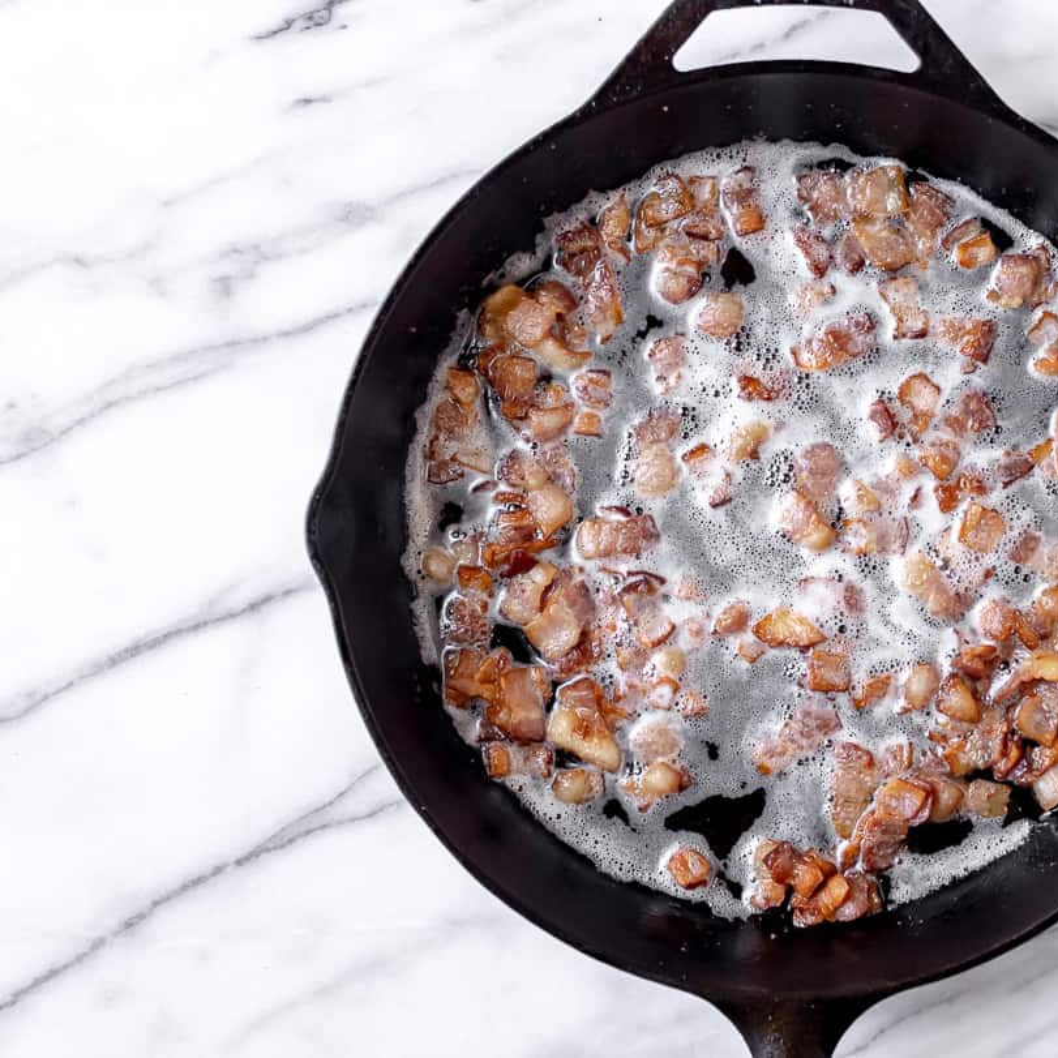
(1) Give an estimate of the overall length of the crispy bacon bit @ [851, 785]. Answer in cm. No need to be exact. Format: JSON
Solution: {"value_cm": 3}
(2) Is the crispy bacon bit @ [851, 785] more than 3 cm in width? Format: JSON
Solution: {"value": false}
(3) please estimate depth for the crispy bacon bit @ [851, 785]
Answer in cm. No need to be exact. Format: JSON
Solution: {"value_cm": 71}
